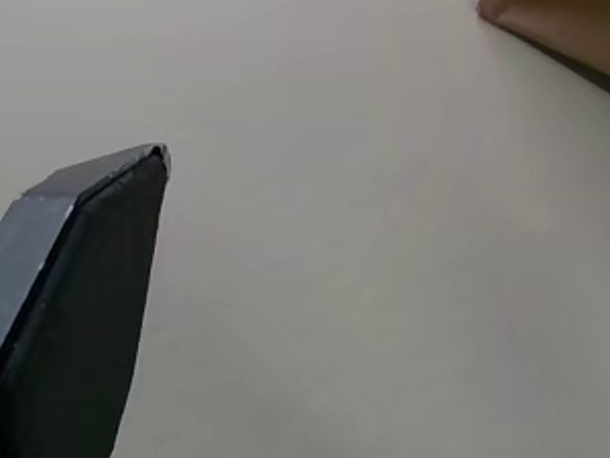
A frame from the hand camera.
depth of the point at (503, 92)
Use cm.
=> 18.8 cm
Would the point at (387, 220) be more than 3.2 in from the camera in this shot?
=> yes
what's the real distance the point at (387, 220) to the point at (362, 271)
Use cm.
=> 1.4 cm
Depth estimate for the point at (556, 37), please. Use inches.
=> 7.7 in
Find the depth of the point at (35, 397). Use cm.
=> 6.8 cm
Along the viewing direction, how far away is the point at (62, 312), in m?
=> 0.072 m
